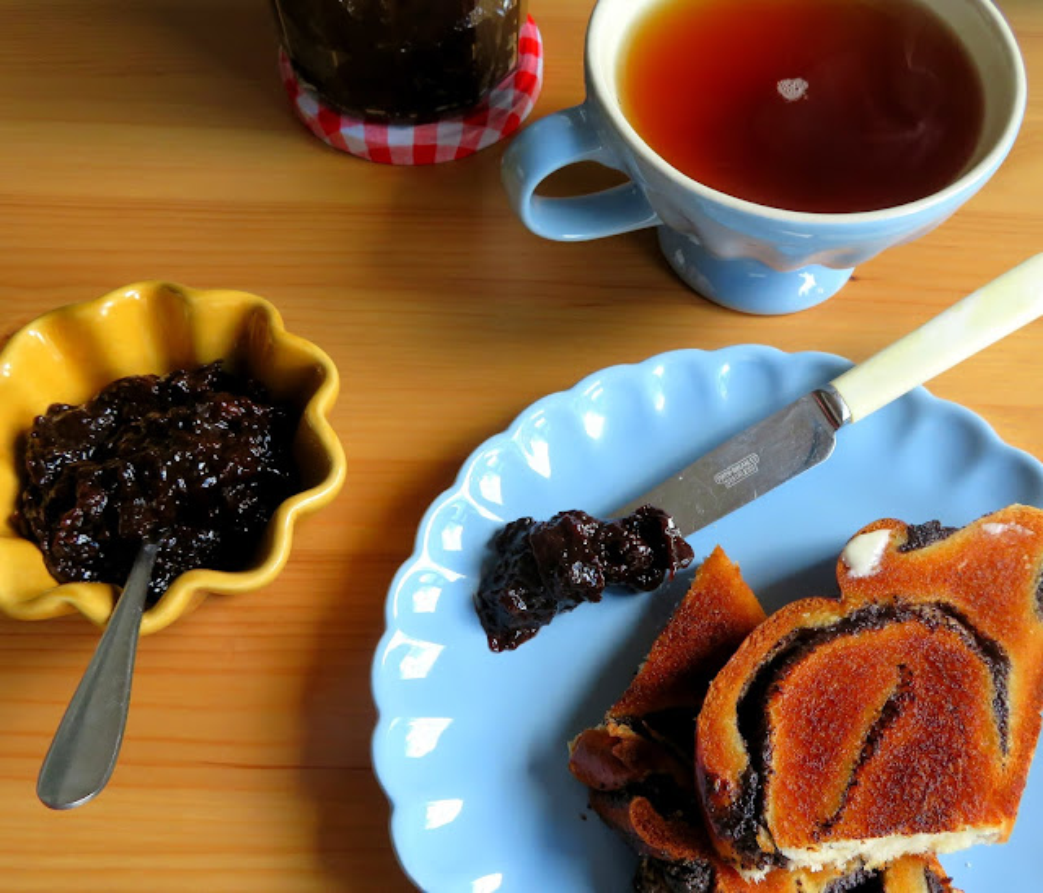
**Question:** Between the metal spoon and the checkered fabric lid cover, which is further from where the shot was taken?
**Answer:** the checkered fabric lid cover

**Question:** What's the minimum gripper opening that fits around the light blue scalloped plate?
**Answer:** 190 millimetres

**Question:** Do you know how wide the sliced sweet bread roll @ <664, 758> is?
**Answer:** 68 millimetres

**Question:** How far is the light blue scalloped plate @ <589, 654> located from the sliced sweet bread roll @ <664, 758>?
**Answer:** 41 millimetres

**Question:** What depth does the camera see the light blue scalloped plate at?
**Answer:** 439 millimetres

